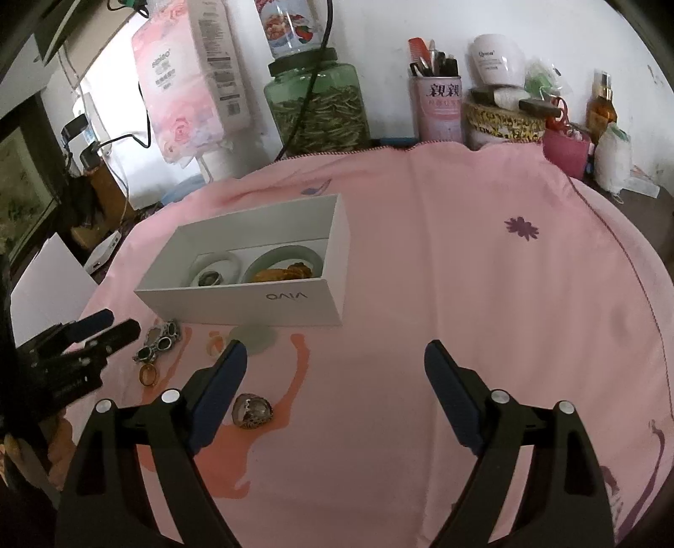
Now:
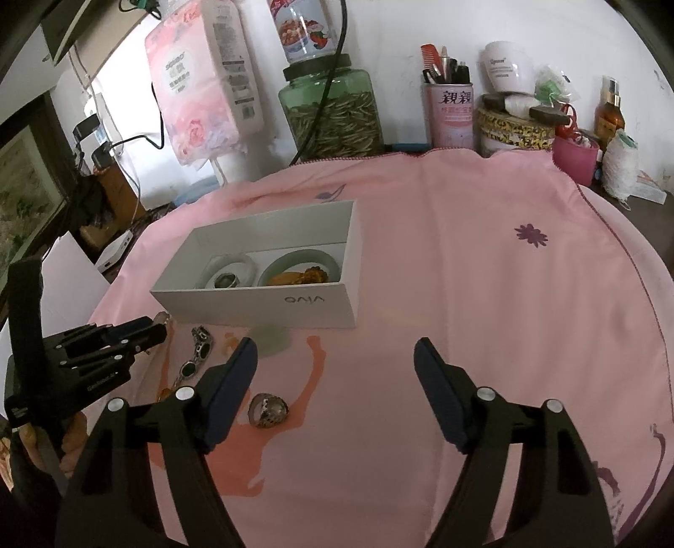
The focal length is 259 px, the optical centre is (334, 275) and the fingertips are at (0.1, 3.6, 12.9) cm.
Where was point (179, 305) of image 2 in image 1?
[163, 304]
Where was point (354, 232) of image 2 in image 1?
[340, 227]
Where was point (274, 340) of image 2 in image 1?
[257, 339]
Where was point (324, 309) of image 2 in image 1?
[306, 305]
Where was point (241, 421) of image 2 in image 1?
[225, 422]
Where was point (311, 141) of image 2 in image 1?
[296, 136]
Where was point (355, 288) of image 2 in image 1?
[341, 284]
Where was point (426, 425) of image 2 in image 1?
[416, 426]
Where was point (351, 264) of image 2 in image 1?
[336, 259]
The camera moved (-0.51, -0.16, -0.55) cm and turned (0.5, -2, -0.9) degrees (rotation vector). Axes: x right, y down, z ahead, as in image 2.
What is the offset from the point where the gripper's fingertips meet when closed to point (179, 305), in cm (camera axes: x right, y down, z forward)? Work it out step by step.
Same point in image 1: (163, 304)
Lens distortion: too large to triangulate
Estimated depth ≈ 19.9 cm
Right of the camera ≈ -13.8 cm
Down from the camera ≈ 2.7 cm
From the fingertips = (right, down, depth) - fingertips = (-13.8, 2.7, 19.9) - (0.1, 3.6, 12.9) = (-13.9, -0.9, 7.0) cm
Between the fingers? no
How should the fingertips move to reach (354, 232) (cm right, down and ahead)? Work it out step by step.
Same point in image 1: (340, 227)
Lens distortion: small
Corrected for the turn = (340, 227) rotated by (-0.5, 2, 0.9) degrees = (350, 229)
Parallax in x = 350 - 354 = -4 px, too small to triangulate
Estimated depth ≈ 19.3 cm
Right of the camera = (x - centre x) * depth / focal length = (354 - 334) * 19.3 / 259 = 1.5 cm
Down from the camera = (y - centre y) * depth / focal length = (232 - 275) * 19.3 / 259 = -3.2 cm
From the fingertips = (right, down, depth) - fingertips = (1.5, -3.2, 19.3) - (0.1, 3.6, 12.9) = (1.4, -6.8, 6.4) cm
Between the fingers? no
